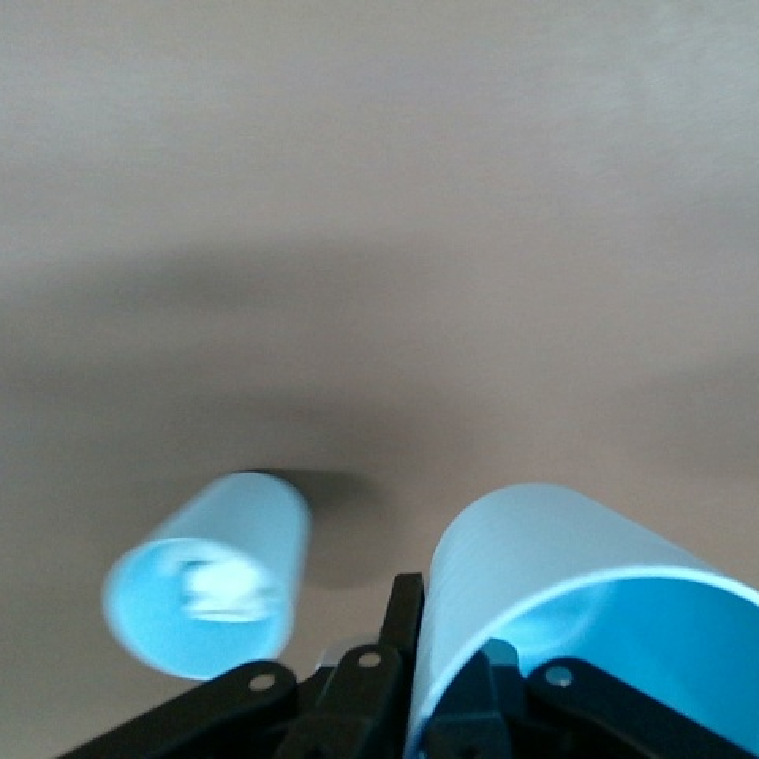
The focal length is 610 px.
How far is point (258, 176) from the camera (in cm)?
29.0
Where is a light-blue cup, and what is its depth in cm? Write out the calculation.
Pixel: (201, 600)
Edges: (168, 518), (278, 651)
Size in pixels = sqrt((278 - 168)**2 + (651 - 518)**2) = 173 px
Physical size ~ 7.6 cm
Depth = focal length * physical size / size in pixels = 610 * 7.6 / 173 = 26.8 cm
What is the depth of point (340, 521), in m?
0.348
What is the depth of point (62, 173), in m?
0.288
